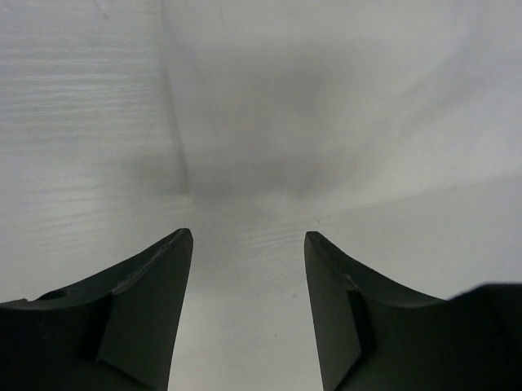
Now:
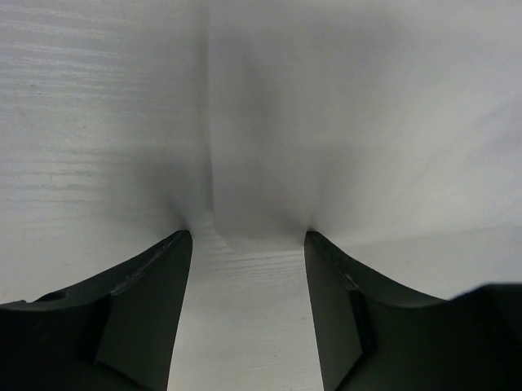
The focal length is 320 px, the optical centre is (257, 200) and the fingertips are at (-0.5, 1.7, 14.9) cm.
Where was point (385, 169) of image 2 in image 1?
[333, 144]
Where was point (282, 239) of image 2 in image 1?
[260, 218]
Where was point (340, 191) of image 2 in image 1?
[298, 168]
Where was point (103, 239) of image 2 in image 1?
[105, 231]
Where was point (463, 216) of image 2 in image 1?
[416, 180]
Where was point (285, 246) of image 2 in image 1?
[263, 224]
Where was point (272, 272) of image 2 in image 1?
[258, 250]
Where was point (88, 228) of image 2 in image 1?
[91, 223]
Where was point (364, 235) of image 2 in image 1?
[330, 206]
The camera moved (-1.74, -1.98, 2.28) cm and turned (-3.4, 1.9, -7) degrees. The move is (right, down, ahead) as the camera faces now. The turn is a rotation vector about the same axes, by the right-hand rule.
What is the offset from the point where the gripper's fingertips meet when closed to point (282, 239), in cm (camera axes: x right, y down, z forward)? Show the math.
Same point in image 1: (260, 218)
Lens distortion: small
Without the rotation = (260, 218) rotated by (3.4, -1.9, 7) degrees = (248, 199)
Shift in y = 199 − 239 = -40 px
Pixels from centre = 199 − 200 = -1 px
Depth = (focal length × move down − pixels from centre × move ahead) / shift = (320 × (-1.98) − (-1) × 2.28) / (-40) = (-633.6 − (-2.28)) / (-40) = -631.32 / (-40) = 15.8 cm
Right of the camera = (x − centre x) × depth / focal length = (282 − 257) × 15.8 / 320 = 1.2 cm
Down from the camera = (y − centre y) × depth / focal length = (239 − 200) × 15.8 / 320 = 1.9 cm
Offset = (right, down, depth) − fingertips = (1.2, 1.9, 15.8) − (-0.5, 1.7, 14.9) = (1.7, 0.2, 0.9) cm
Is that point where the fingertips would close? yes
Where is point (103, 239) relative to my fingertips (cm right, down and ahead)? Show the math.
Same point in image 1: (105, 231)
Lens distortion: small
Without the rotation = (105, 231) rotated by (3.4, -1.9, 7) degrees = (91, 193)
Shift in y = 193 − 239 = -46 px
Pixels from centre = 193 − 200 = -7 px
Depth = (focal length × move down − pixels from centre × move ahead) / shift = (320 × (-1.98) − (-7) × 2.28) / (-46) = (-633.6 − (-15.96)) / (-46) = -617.64 / (-46) = 13.4 cm
Right of the camera = (x − centre x) × depth / focal length = (103 − 257) × 13.4 / 320 = -6.4 cm
Down from the camera = (y − centre y) × depth / focal length = (239 − 200) × 13.4 / 320 = 1.6 cm
Offset = (right, down, depth) − fingertips = (-6.4, 1.6, 13.4) − (-0.5, 1.7, 14.9) = (-5.9, -0.1, -1.5) cm
Is that point where the fingertips would close? no
